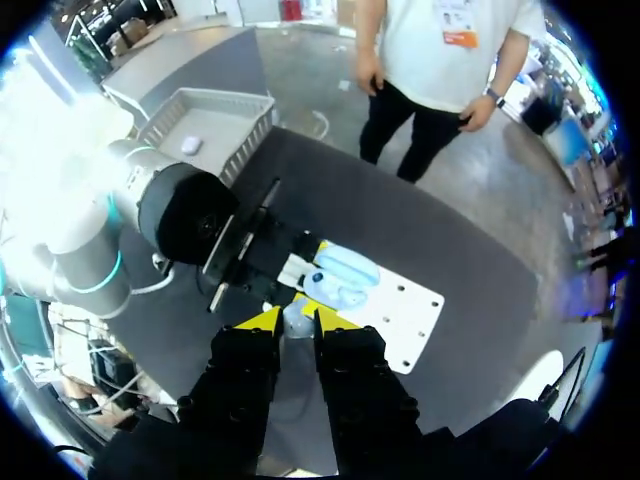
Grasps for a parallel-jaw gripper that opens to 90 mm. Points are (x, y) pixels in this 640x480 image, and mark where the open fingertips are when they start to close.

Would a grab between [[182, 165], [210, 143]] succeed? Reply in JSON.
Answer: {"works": false, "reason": "slips"}

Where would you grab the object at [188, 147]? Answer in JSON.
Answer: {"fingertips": [[184, 162], [199, 133]]}

